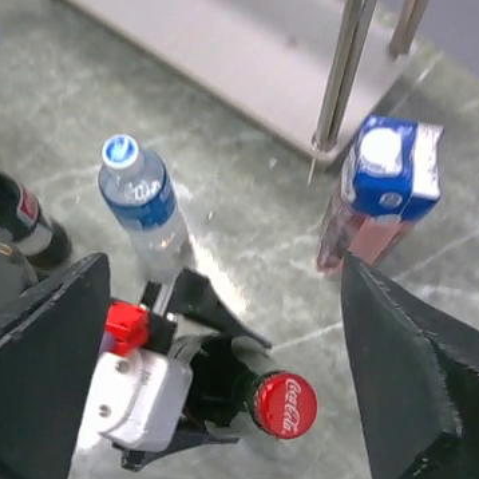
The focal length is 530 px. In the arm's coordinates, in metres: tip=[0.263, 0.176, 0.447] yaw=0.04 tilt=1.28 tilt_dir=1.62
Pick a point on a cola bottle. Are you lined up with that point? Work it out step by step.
Cola bottle: at (7, 206)
Going straight down, the gripper lands at: (241, 348)
Error right in the image ≈ -0.215 m
Error up in the image ≈ 0.139 m
Image right, in the arm's axes = (cos(yaw), sin(yaw)) = (cos(0.04), sin(0.04)) = (0.999, 0.040)
Image up, in the arm's axes = (-sin(yaw), cos(yaw)) = (-0.040, 0.999)
Move = error right × image right + error up × image up = -0.215 × (0.999, 0.040) + 0.139 × (-0.040, 0.999) = (-0.220, 0.130) m
Goal = tip + move = (0.263, 0.176) + (-0.220, 0.130) = (0.043, 0.306) m
Distance to move = √((-0.220)² + 0.130²) = 0.256 m
Lined up (within 0.02 m)? 0.256 ≥ 0.02, so no
